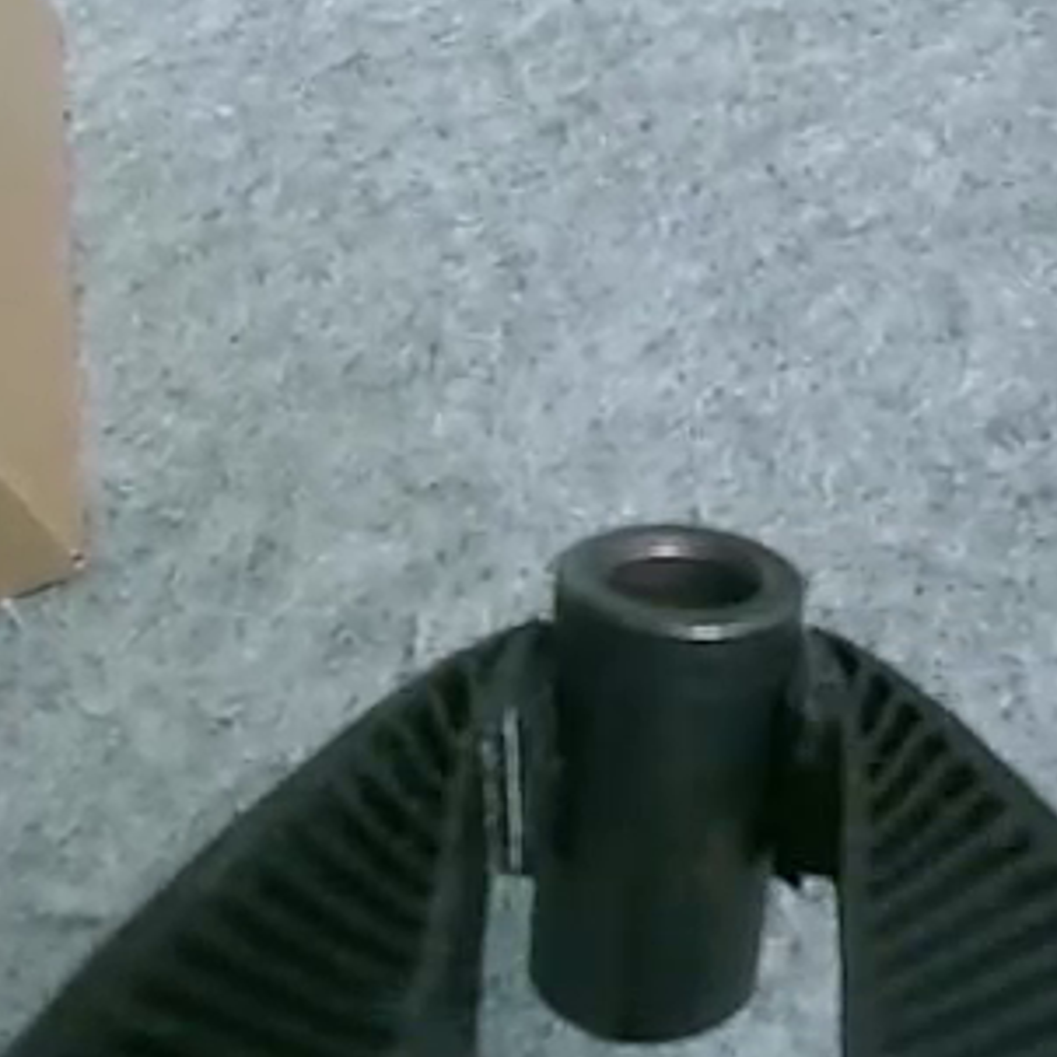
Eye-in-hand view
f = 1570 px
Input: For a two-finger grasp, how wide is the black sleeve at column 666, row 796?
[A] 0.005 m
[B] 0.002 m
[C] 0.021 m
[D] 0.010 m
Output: C
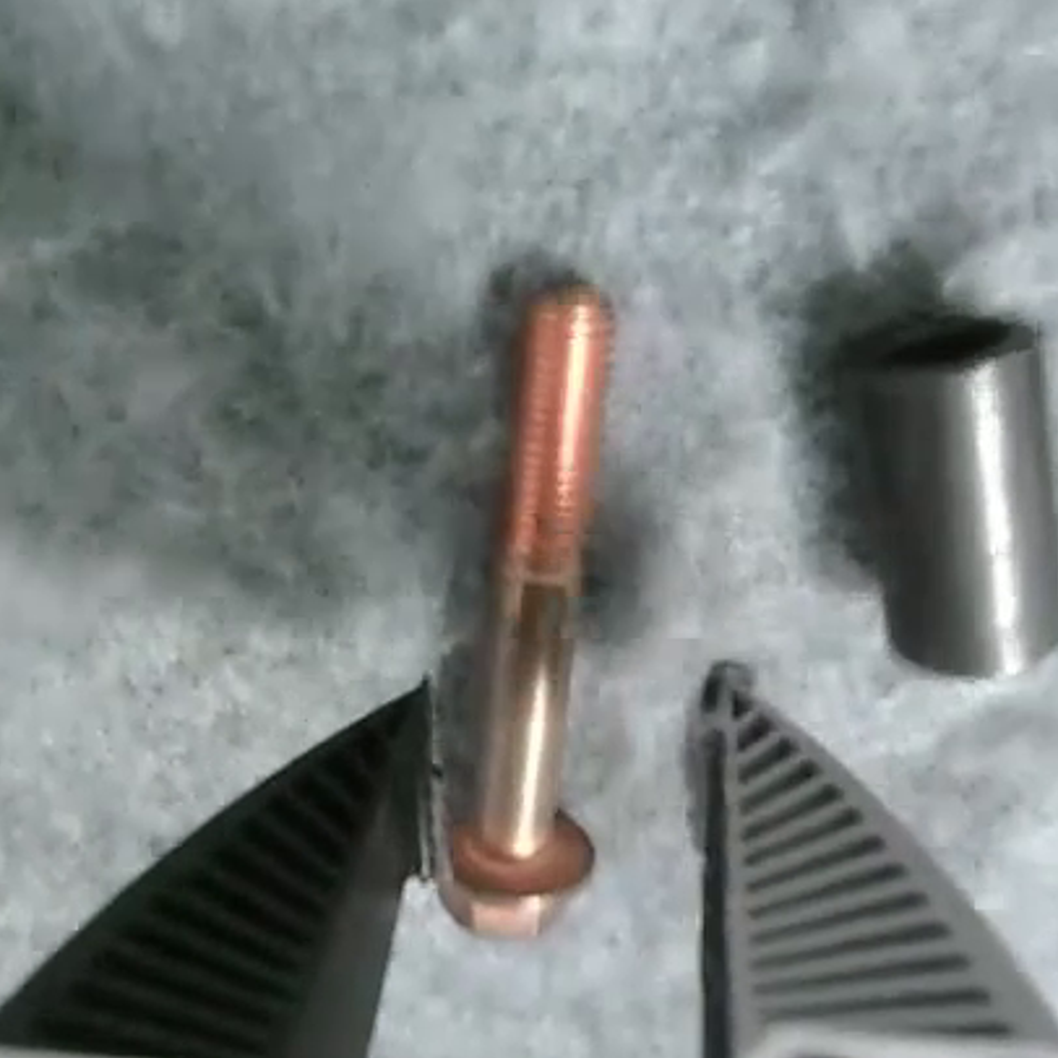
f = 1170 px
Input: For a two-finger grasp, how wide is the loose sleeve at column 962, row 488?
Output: 0.017 m
